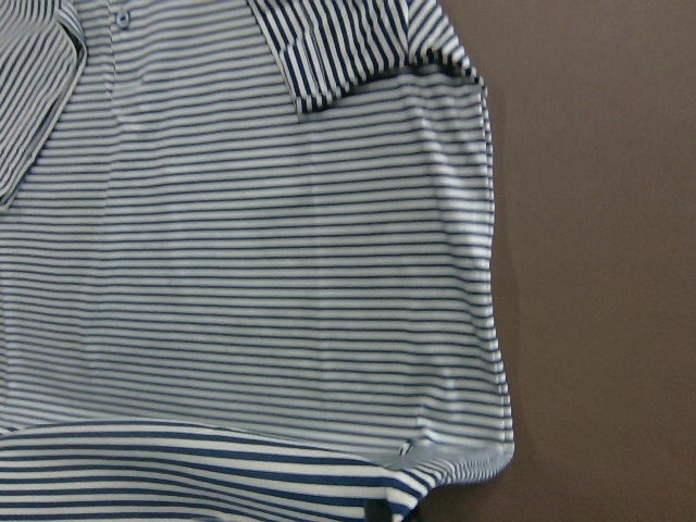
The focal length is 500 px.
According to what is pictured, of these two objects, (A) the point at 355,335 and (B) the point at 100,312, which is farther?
(B) the point at 100,312

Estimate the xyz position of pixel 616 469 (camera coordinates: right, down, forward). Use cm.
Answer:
(14.1, 11.1, 26.5)

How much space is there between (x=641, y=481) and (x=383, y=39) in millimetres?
283

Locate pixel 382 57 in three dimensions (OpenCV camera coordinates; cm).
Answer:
(2.0, -12.2, 30.2)

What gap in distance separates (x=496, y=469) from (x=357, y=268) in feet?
0.46

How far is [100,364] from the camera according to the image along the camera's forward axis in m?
0.40

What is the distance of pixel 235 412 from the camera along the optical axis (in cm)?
34.7

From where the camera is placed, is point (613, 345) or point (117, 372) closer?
point (613, 345)

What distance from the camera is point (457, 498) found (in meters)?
0.29

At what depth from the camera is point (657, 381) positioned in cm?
25.8

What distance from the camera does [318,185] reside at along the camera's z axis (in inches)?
12.73

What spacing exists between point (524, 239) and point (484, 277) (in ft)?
0.10

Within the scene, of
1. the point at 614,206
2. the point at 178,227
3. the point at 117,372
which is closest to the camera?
the point at 614,206

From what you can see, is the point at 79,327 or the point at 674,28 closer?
the point at 674,28

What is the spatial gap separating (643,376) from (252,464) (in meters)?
0.20

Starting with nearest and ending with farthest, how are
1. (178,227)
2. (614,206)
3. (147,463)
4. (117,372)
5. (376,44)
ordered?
(147,463) < (614,206) < (376,44) < (178,227) < (117,372)

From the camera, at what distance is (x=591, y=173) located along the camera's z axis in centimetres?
26.3

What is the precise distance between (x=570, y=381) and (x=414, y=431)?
0.301 ft

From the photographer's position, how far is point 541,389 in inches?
10.82

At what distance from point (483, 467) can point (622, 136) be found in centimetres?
19.0

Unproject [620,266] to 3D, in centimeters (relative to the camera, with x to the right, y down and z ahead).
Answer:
(14.1, 0.4, 26.1)

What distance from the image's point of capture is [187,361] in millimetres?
362

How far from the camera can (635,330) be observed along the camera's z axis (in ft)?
0.85
